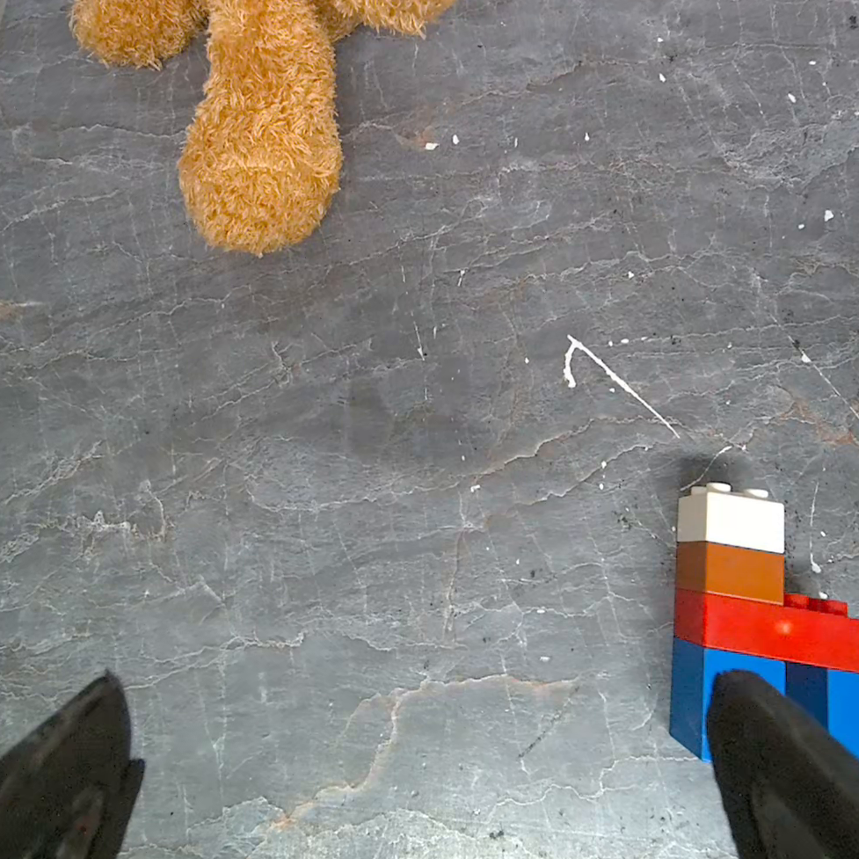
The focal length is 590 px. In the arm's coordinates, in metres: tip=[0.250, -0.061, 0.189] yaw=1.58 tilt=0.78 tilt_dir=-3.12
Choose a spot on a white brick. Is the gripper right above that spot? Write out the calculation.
White brick: pixel (728, 520)
Going straight down, the gripper lands at: (431, 634)
Error right in the image ≈ 0.123 m
Error up in the image ≈ 0.043 m
Image right, in the arm's axes = (cos(yaw), sin(yaw)) = (cos(1.58), sin(1.58)) = (-0.009, 1.000)
Image up, in the arm's axes = (-sin(yaw), cos(yaw)) = (-1.000, -0.009)
Move = error right * image right + error up * image up = 0.123 * (-0.009, 1.000) + 0.043 * (-1.000, -0.009) = (-0.044, 0.123) m
New position = tip + move = (0.250, -0.061) + (-0.044, 0.123) = (0.206, 0.062) m
Length of the move = sqrt((-0.044)^2 + 0.123^2) = 0.131 m
Lined up (within 0.02 m)? 0.131 >= 0.02, so no
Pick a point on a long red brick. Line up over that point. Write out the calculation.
Long red brick: pixel (772, 634)
Going straight down, the gripper lands at: (431, 634)
Error right in the image ≈ 0.135 m
Error up in the image ≈ 0.001 m
Image right, in the arm's axes = (cos(yaw), sin(yaw)) = (cos(1.58), sin(1.58)) = (-0.009, 1.000)
Image up, in the arm's axes = (-sin(yaw), cos(yaw)) = (-1.000, -0.009)
Move = error right * image right + error up * image up = 0.135 * (-0.009, 1.000) + 0.001 * (-1.000, -0.009) = (-0.002, 0.135) m
New position = tip + move = (0.250, -0.061) + (-0.002, 0.135) = (0.248, 0.074) m
Length of the move = sqrt((-0.002)^2 + 0.135^2) = 0.135 m
Lined up already (within 0.02 m)? 0.135 >= 0.02, so no
